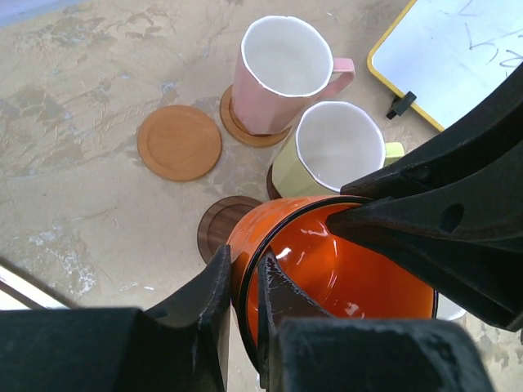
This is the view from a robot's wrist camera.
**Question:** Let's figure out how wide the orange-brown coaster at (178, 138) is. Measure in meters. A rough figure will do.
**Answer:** 0.09 meters or so.

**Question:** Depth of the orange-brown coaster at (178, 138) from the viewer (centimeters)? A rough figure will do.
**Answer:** Estimated at 35 centimeters.

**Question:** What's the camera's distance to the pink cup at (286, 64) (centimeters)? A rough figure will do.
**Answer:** Close to 33 centimeters.

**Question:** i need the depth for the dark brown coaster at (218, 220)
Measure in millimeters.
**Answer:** Close to 341 millimeters.

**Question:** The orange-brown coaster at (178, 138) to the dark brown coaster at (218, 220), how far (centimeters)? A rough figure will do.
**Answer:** That's roughly 10 centimeters.

